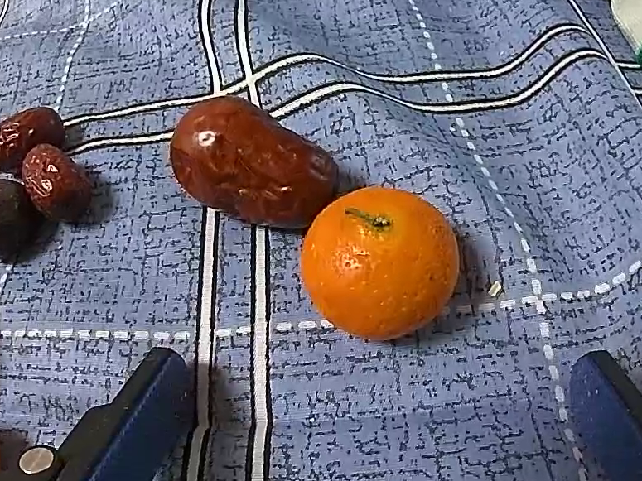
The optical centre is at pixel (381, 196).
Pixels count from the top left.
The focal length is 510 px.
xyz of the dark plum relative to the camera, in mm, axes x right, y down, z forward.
(-113, 1, 123)
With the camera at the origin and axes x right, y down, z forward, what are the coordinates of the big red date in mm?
(-31, -12, 123)
